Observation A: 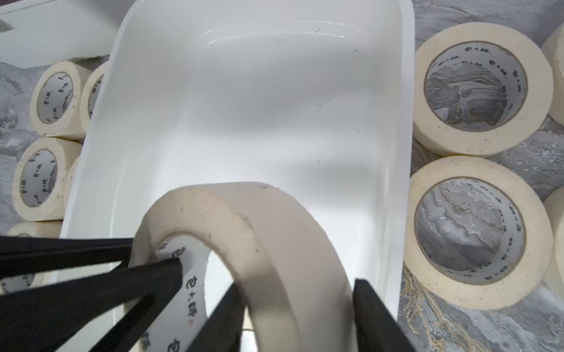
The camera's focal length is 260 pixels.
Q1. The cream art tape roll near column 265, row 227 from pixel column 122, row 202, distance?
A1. 32.8cm.

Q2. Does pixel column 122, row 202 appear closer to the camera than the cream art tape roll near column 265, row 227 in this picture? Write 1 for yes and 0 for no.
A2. 0

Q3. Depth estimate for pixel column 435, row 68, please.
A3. 24.5cm.

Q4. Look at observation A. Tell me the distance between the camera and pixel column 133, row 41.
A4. 31.9cm.

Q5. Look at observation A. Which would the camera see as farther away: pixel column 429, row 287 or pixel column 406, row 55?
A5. Pixel column 429, row 287.

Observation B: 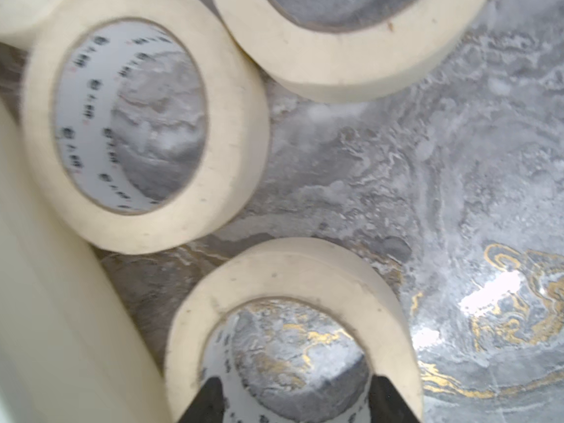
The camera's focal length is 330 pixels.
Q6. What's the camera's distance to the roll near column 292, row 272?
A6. 13.7cm.

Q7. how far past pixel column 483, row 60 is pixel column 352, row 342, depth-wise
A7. 2.6cm.

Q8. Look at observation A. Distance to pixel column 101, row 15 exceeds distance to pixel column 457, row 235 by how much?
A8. 10.9cm.

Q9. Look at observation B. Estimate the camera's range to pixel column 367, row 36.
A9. 12.2cm.

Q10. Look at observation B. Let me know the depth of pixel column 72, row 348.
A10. 14.2cm.

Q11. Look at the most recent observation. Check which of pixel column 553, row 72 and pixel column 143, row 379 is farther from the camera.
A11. Pixel column 143, row 379.

